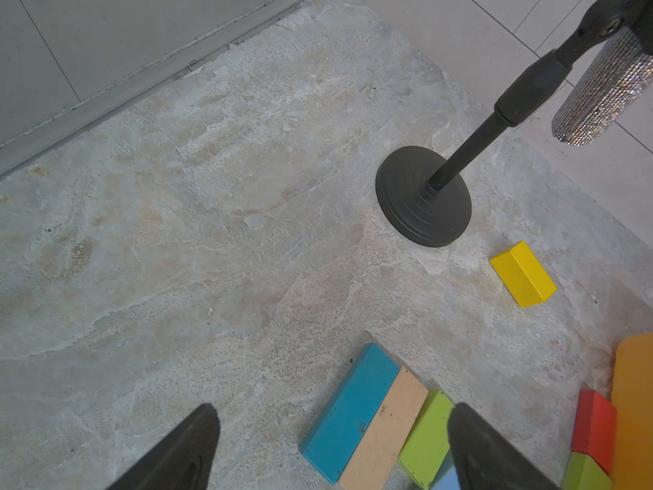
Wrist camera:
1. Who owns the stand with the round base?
The photo can't show who owns the stand.
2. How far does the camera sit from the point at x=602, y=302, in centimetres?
31.7 cm
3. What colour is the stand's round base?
Dark grey
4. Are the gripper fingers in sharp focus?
No, the gripper fingers at the bottom edge look blurry.
